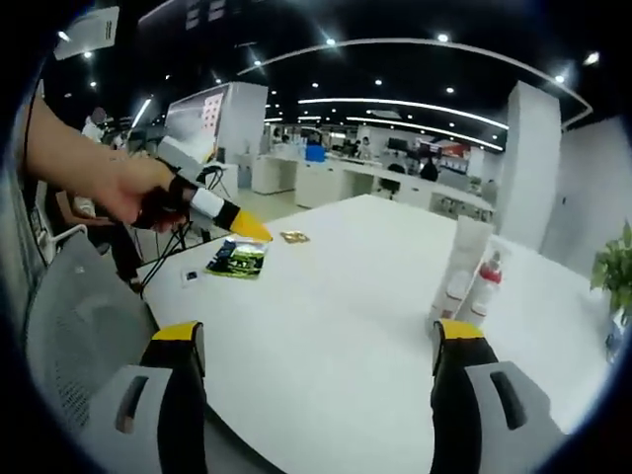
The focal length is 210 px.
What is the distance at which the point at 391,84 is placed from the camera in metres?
3.40

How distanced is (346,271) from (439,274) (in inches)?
9.39

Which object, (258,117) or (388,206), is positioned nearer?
(388,206)

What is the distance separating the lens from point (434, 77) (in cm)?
255.7

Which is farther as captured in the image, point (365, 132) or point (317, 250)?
point (365, 132)

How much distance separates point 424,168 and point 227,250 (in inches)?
141.82

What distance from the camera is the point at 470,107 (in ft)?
9.86

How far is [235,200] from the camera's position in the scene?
202.9 cm

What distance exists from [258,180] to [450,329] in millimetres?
3869

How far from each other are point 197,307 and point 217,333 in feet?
0.22

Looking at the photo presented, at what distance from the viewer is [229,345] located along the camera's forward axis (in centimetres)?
22.9

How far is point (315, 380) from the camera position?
0.20 m

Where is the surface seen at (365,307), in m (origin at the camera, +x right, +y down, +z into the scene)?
(0.081, 0.125, 0.329)

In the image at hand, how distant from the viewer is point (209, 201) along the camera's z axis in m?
0.20

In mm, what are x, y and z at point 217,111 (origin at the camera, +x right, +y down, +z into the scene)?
(-276, -337, 457)

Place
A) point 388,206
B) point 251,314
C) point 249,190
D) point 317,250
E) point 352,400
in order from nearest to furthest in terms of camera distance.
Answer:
point 352,400, point 251,314, point 317,250, point 388,206, point 249,190

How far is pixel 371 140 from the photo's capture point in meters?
4.87
